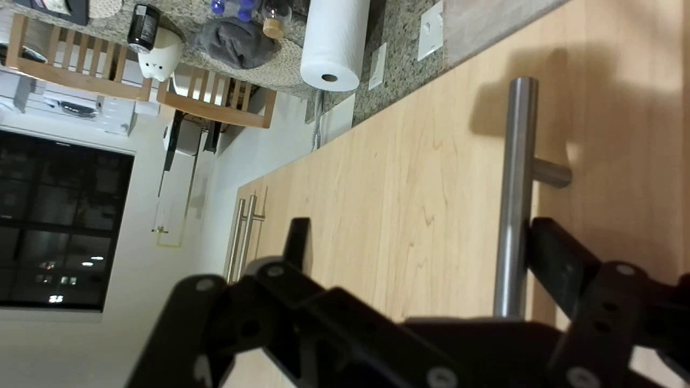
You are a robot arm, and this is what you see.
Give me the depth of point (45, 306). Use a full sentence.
Seen from the camera, point (45, 306) lies at a depth of 4.12 m.
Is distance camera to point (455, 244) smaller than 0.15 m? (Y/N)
N
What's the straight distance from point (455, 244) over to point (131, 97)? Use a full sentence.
The Euclidean distance from point (455, 244) to point (131, 97) measures 1.73 m.
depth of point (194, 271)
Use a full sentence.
The depth of point (194, 271) is 4.20 m.
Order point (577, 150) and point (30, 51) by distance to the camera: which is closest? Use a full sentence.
Of point (577, 150) and point (30, 51), the lower depth value goes to point (577, 150).
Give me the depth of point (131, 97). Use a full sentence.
Point (131, 97) is at a depth of 1.63 m.
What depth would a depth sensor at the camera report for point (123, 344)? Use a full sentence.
Point (123, 344) lies at roughly 4.09 m from the camera.
